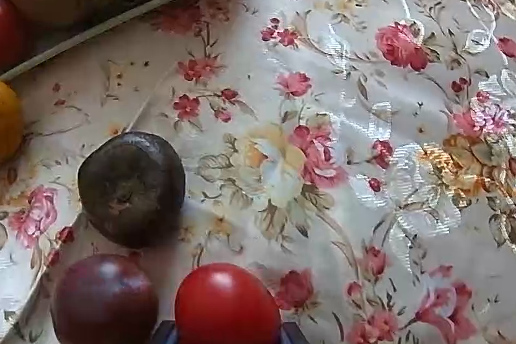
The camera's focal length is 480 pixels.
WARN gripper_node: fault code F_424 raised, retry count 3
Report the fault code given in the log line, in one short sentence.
The fault code is F_424.
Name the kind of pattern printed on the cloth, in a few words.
pink and cream flowers with leaves
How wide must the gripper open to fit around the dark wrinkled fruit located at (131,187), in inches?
approx. 1.5 inches
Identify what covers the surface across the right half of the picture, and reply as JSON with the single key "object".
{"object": "tablecloth"}
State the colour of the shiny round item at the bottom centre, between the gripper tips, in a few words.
bright red
